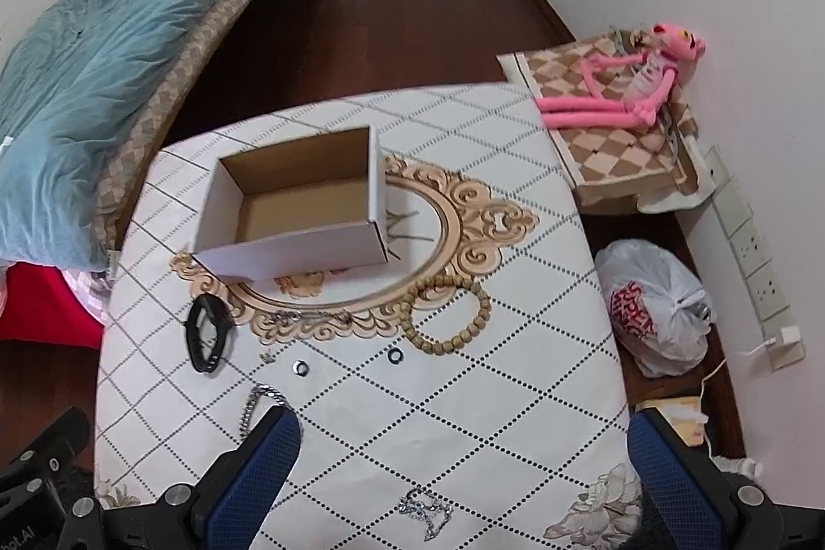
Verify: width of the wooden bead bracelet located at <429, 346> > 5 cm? yes
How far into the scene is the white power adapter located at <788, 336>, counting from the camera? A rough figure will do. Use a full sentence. The z-distance from the camera to the white power adapter located at <788, 336> is 47 cm.
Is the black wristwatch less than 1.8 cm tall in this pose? no
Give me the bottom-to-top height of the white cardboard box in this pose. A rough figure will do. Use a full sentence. In this pose, the height of the white cardboard box is 7 cm.
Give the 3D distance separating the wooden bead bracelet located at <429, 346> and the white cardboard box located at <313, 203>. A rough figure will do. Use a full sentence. The 3D distance between the wooden bead bracelet located at <429, 346> and the white cardboard box located at <313, 203> comes to 21 cm.
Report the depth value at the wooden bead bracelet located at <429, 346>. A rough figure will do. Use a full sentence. In this image, the depth of the wooden bead bracelet located at <429, 346> is roughly 34 cm.
